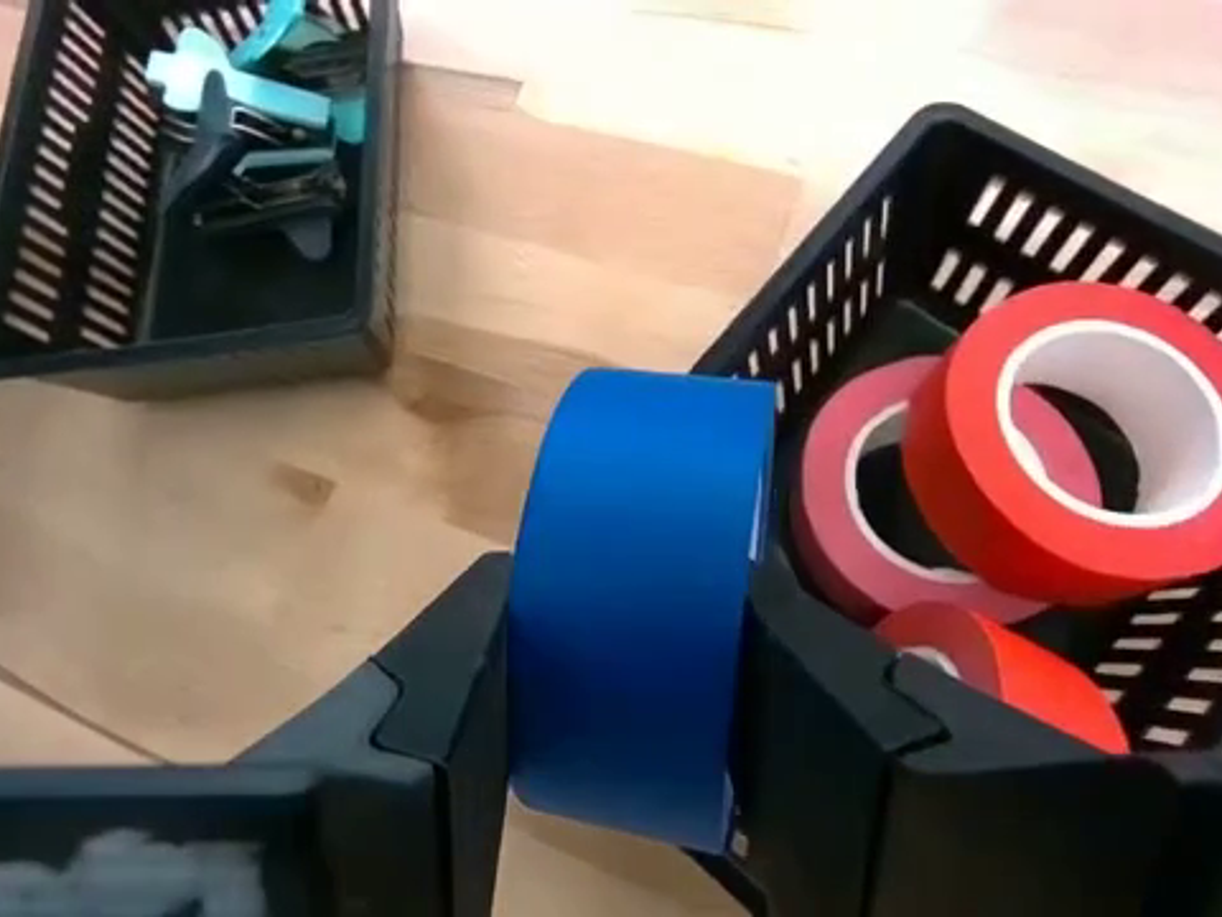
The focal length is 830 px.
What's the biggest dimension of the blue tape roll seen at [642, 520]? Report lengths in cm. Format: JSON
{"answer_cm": 5.2}
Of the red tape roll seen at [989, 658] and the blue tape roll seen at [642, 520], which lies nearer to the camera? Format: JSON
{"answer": "blue tape roll"}
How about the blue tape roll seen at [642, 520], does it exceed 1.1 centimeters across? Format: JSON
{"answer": true}
